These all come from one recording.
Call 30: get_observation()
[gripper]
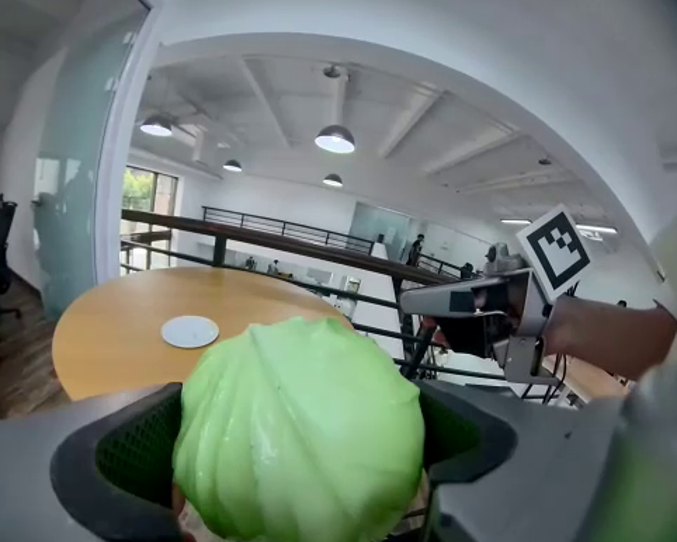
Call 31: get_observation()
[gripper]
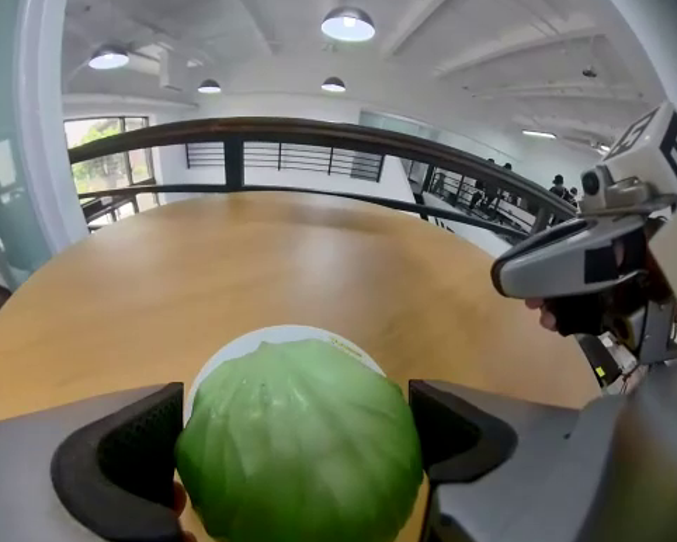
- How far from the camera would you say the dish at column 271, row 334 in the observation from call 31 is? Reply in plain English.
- Roughly 0.18 m.
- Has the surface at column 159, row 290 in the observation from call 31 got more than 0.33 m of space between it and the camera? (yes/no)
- no
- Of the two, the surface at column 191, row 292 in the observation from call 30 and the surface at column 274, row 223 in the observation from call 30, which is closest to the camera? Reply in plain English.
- I'd say the surface at column 191, row 292 in the observation from call 30.
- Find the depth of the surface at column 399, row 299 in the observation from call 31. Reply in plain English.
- About 0.27 m from the camera.
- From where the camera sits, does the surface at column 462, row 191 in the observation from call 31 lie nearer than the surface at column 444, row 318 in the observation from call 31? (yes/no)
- no
